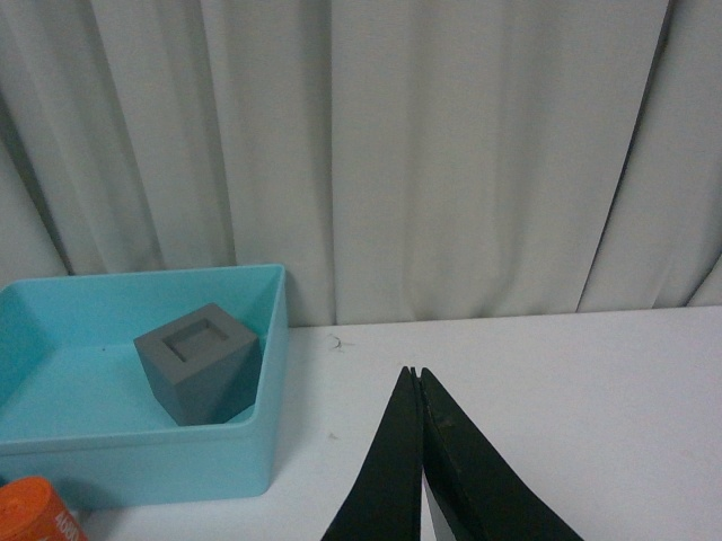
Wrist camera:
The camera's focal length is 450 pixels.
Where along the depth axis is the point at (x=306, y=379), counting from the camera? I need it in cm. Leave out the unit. 50.9
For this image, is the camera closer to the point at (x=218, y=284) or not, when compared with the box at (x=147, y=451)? No
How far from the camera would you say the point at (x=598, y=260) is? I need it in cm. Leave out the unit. 54.9
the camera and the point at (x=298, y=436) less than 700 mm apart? Yes
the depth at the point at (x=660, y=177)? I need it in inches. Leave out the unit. 18.7
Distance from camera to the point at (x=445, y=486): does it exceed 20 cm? No
